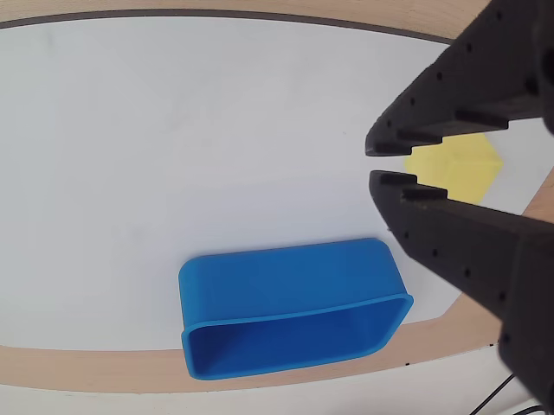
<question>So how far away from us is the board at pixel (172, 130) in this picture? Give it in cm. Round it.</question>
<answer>21 cm.</answer>
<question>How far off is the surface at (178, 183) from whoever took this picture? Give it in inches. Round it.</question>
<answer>9 in.</answer>
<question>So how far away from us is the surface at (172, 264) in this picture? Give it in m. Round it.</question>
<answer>0.29 m.</answer>
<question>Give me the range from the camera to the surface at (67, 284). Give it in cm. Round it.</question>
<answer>29 cm.</answer>
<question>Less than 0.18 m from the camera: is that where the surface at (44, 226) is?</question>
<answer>No.</answer>
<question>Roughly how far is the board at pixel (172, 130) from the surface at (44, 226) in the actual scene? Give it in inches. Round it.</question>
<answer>5 in.</answer>
